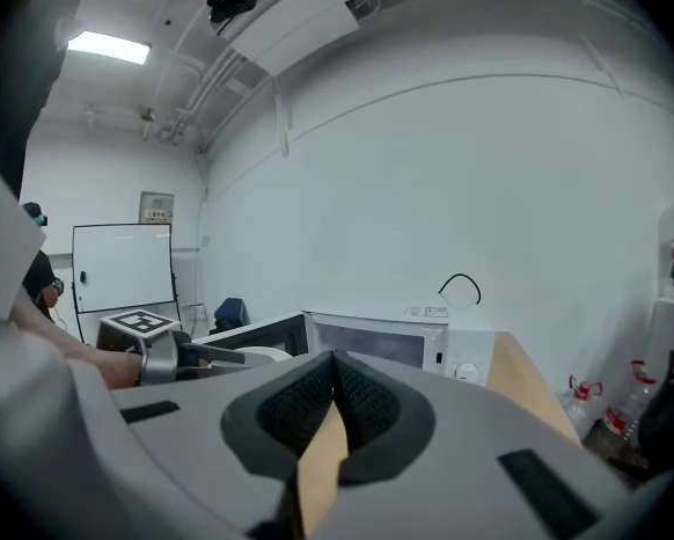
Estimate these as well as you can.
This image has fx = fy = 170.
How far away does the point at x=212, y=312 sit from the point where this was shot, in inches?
I'd say 80.6 inches.
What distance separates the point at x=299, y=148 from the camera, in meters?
It's about 1.096 meters away.
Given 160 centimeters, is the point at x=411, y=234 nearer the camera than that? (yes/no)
yes
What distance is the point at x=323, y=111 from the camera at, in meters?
0.969 meters, roughly.
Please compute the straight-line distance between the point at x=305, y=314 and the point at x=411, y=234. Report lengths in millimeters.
Straight line: 631 millimeters.
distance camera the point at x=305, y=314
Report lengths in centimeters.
Around 42.9 centimeters.
